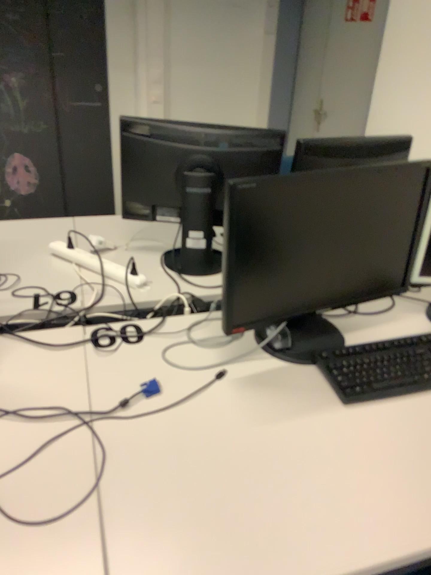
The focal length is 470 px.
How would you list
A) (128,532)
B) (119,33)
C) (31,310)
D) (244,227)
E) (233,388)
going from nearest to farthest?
(128,532) → (244,227) → (233,388) → (31,310) → (119,33)

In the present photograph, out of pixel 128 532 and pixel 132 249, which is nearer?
pixel 128 532

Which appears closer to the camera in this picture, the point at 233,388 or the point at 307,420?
the point at 307,420

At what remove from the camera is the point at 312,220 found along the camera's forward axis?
1.08m

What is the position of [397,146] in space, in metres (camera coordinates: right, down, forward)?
(0.66, -0.49, 1.70)

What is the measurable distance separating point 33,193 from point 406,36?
2926 millimetres

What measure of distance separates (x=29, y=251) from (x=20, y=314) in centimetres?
45

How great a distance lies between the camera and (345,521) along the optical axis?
32.0 inches

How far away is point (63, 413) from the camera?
39.6 inches

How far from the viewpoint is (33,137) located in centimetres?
369

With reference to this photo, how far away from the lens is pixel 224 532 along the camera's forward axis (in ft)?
2.56

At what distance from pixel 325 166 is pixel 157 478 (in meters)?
1.18

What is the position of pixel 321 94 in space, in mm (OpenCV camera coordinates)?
(765, -1343, 3371)

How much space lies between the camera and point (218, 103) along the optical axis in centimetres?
395

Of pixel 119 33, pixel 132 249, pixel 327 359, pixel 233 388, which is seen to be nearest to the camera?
pixel 233 388

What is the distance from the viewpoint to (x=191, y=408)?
41.1 inches

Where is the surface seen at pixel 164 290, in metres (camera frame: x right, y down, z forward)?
(-0.16, 0.03, 1.52)

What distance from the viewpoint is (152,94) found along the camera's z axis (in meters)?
3.74

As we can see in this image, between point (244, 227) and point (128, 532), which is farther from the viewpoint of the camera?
point (244, 227)

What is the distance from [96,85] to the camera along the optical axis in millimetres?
3686

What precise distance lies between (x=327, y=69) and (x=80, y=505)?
10.6 ft

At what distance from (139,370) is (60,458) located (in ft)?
0.98

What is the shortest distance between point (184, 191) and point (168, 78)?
2.60 metres
